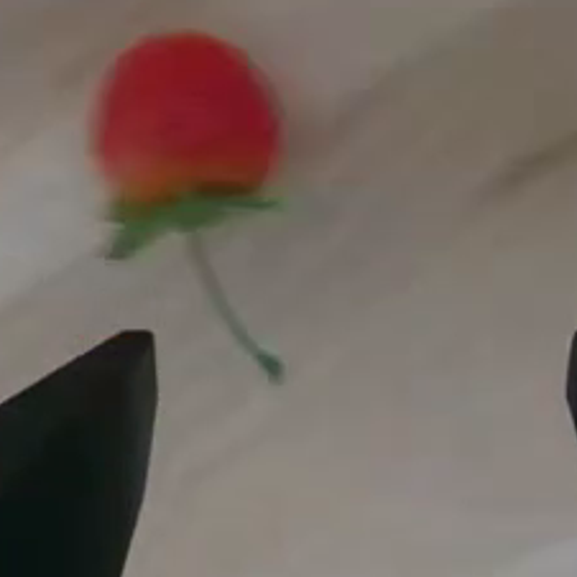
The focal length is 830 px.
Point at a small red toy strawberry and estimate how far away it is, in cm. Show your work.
Location: (190, 134)
Edges: (114, 208), (272, 206)
Apparent span = √((272 - 114)² + (208 - 206)²) = 158 px
Actual span ≈ 2.4 cm
Distance from the camera = focal length × actual span / apparent span = 830 × 2.4 / 158 = 12.6 cm
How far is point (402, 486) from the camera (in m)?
0.15
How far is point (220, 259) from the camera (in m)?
0.14
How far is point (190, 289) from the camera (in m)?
0.14
